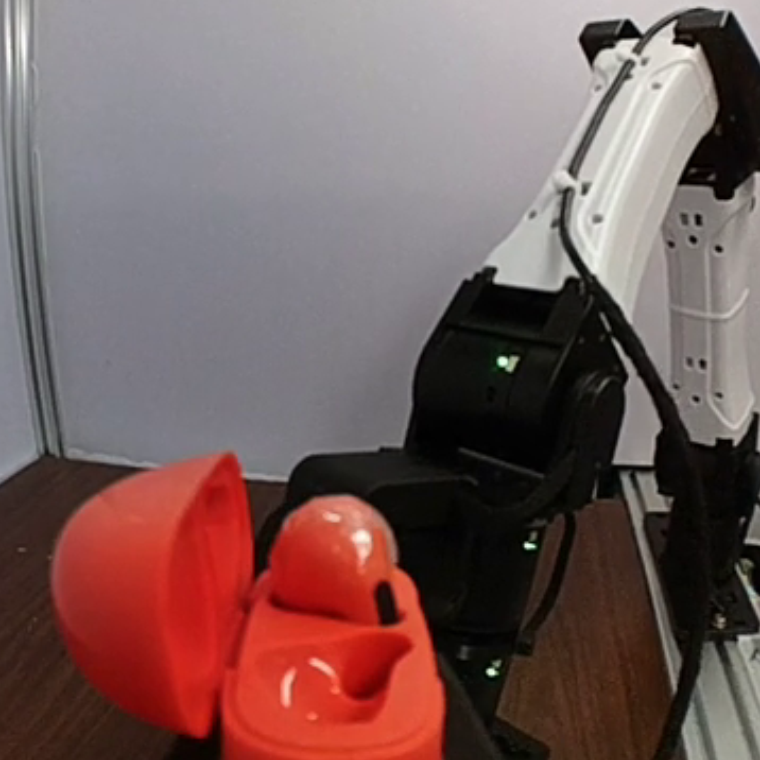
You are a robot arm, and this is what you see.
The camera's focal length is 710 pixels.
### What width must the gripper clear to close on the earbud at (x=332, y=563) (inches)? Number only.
0.5

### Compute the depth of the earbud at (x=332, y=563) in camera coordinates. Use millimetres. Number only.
73

